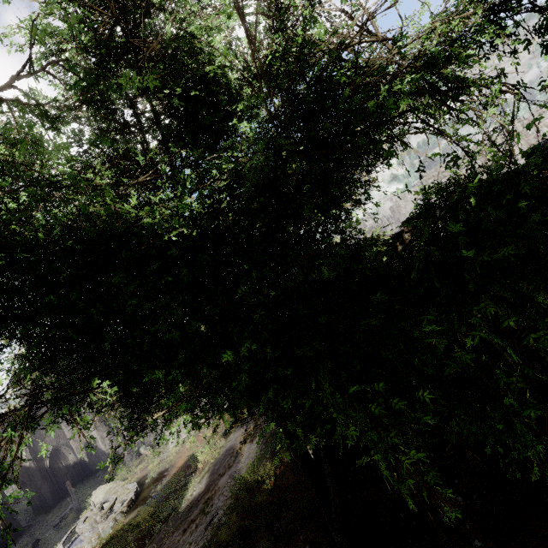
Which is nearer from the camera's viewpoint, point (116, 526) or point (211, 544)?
point (211, 544)

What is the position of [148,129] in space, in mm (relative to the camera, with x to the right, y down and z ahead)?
(-2169, -2495, 4738)

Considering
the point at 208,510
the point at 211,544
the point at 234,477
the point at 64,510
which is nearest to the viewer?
the point at 211,544

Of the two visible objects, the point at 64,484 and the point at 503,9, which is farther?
the point at 64,484

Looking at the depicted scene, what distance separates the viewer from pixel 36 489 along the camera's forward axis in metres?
25.6

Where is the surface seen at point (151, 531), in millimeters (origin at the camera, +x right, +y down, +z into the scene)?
(-5305, 11188, 11914)

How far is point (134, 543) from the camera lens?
1212 centimetres

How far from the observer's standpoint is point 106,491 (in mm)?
18375

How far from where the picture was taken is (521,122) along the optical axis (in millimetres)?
20688

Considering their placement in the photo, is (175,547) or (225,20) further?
(175,547)

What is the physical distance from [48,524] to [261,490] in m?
22.8

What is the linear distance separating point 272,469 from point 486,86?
13.7 meters

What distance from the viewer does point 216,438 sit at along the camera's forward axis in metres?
17.5

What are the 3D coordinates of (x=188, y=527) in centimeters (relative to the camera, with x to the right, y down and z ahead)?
(-347, 1030, 1116)

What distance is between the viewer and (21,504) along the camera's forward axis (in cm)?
3238

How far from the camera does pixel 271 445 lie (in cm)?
1348

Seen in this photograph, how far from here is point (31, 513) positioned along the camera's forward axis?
27.2 meters

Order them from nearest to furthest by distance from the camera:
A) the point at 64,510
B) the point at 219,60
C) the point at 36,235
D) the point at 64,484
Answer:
1. the point at 219,60
2. the point at 36,235
3. the point at 64,510
4. the point at 64,484

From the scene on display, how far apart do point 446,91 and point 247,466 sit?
15.0 m

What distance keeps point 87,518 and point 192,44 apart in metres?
22.5

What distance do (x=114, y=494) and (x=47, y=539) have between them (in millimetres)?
6437

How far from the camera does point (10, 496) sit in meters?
3.11

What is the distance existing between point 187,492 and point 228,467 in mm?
2274
